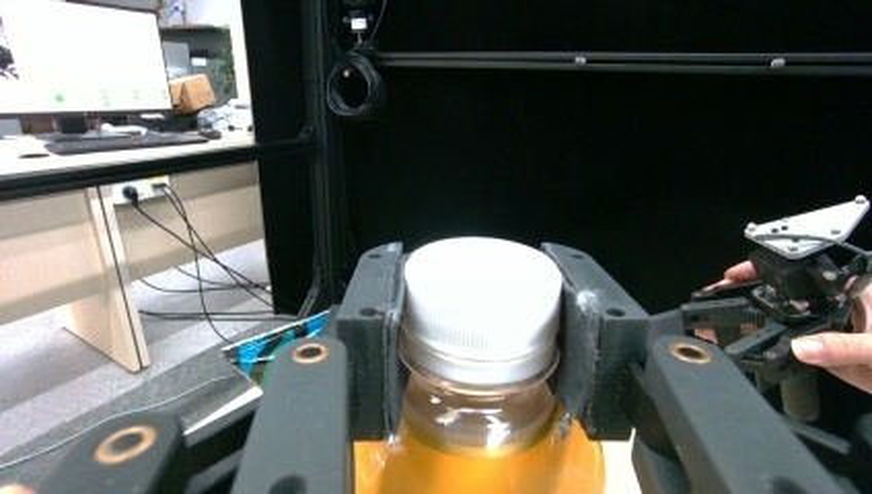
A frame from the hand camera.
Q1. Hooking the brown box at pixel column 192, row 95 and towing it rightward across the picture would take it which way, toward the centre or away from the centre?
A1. toward the centre

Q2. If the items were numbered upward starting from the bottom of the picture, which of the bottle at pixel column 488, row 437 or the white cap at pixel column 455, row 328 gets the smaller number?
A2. the bottle

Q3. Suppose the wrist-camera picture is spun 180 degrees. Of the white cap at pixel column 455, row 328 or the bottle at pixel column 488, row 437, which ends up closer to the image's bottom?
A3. the white cap

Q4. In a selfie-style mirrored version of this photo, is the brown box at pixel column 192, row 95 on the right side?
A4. yes

